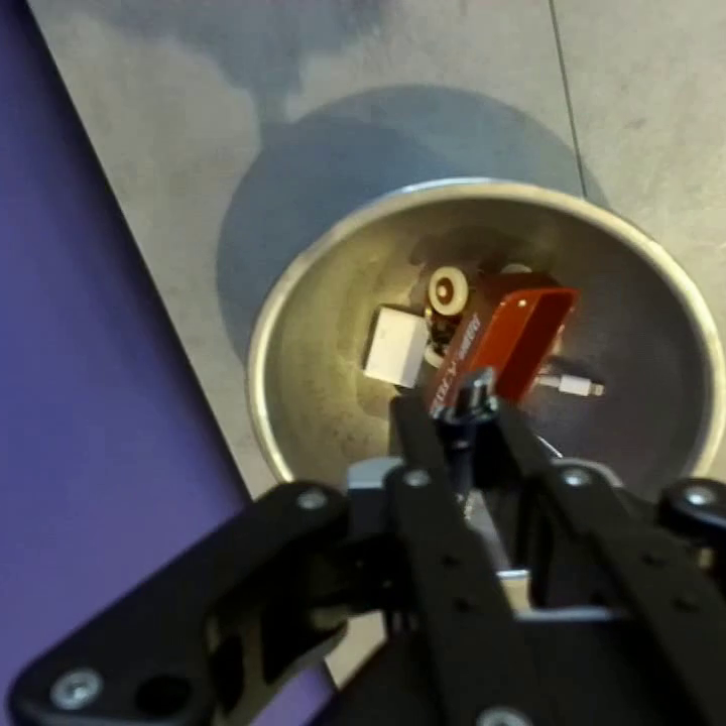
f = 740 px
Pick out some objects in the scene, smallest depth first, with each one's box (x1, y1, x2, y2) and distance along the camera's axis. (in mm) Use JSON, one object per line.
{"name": "white ring", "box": [428, 266, 469, 317], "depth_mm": 342}
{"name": "white cable connector", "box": [535, 374, 605, 396], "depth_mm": 370}
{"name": "white cube", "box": [363, 307, 429, 387], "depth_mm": 372}

